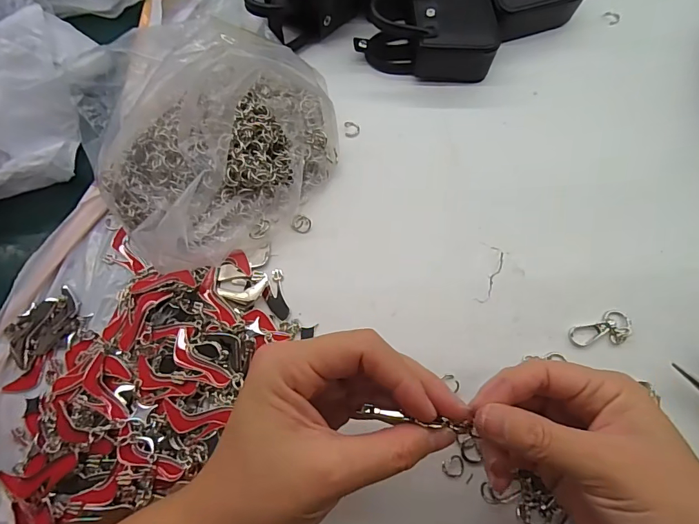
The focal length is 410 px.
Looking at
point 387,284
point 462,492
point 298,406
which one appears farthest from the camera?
point 387,284

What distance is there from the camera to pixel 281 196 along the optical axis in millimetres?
296

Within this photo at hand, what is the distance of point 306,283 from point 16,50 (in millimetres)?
250

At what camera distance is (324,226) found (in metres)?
0.296

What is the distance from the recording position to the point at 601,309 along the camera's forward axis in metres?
0.270

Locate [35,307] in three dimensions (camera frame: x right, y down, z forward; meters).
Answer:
(-0.216, 0.031, 0.282)

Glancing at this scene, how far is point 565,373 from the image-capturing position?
195 mm

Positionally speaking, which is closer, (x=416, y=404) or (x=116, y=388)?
(x=416, y=404)

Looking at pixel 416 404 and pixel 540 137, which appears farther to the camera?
pixel 540 137

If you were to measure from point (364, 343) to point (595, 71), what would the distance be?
320 millimetres

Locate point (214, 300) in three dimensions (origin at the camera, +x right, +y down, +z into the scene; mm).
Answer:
(-91, 26, 276)

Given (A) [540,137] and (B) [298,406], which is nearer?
(B) [298,406]

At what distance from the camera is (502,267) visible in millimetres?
283

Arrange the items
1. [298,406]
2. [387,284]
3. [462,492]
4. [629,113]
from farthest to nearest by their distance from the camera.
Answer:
[629,113] → [387,284] → [462,492] → [298,406]

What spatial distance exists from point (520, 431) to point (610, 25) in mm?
361

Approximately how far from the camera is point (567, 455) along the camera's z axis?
0.170 metres

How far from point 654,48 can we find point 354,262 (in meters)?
0.311

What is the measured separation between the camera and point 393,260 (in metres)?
0.288

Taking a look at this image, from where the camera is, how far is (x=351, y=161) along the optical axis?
31.1cm

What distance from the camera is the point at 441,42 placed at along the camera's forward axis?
1.007ft

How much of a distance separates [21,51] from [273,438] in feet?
1.016

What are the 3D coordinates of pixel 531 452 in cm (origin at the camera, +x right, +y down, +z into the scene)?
(7.8, 8.2, 17.5)

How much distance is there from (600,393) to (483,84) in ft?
0.824
